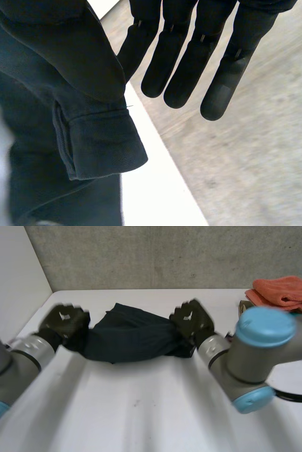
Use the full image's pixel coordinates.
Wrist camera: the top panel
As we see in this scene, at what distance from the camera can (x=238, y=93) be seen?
0.597m

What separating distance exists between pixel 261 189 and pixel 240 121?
0.615 ft

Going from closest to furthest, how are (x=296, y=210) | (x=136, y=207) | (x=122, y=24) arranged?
(x=136, y=207)
(x=296, y=210)
(x=122, y=24)

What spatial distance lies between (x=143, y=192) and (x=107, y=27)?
721mm

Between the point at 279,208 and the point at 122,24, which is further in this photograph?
the point at 122,24

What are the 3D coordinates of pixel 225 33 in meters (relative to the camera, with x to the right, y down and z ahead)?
(0.234, -0.250, 0.637)

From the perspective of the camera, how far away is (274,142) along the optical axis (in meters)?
0.539

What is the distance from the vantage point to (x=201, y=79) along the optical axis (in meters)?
0.652

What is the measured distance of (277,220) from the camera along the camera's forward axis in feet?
1.678

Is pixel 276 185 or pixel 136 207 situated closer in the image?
pixel 136 207

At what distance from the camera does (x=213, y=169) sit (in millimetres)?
597

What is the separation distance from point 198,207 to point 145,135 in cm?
26.4

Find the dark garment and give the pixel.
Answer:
[90, 147]

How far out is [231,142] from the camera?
1.921 feet

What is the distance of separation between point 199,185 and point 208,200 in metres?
0.047

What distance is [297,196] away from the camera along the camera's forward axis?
1.642 feet

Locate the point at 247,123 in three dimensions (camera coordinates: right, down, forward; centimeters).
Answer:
(27.3, 2.8, 57.4)

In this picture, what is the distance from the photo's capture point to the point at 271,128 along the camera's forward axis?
0.547m
